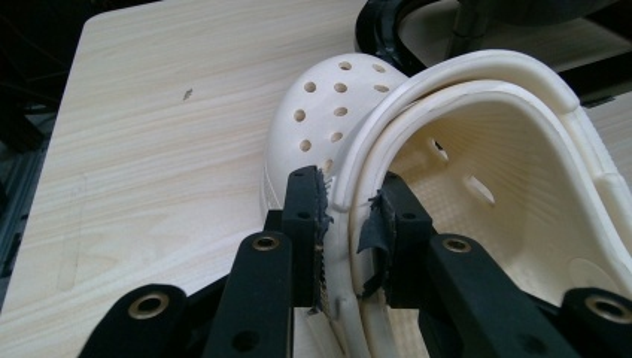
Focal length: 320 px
Input: Say which is nearer to the lens: point [528, 208] or point [169, 39].
Output: Point [528, 208]
Input: Say which is nearer to the lens: point [325, 132] or point [248, 227].
Output: Point [325, 132]
Input: Say which is nearer to the lens: point [626, 146] or point [79, 14].
Output: Point [626, 146]
Input: How far does the camera sit from point [130, 233]?
Output: 19.8 centimeters
Input: Estimate, in the real 3D scene, the distance from point [626, 146] to point [325, 132].
Output: 21.2 centimeters
